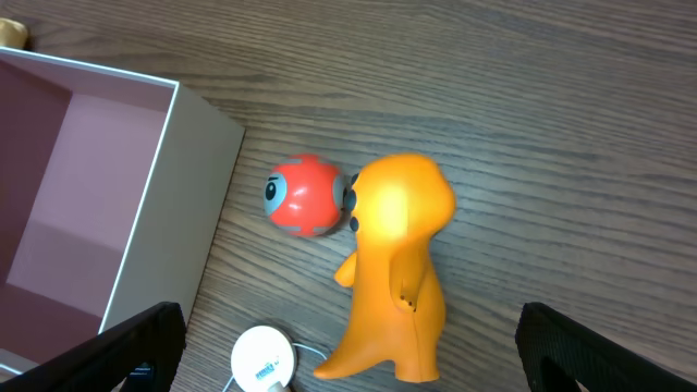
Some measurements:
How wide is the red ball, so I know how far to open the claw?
5.3 cm
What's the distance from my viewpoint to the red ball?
23.0 cm
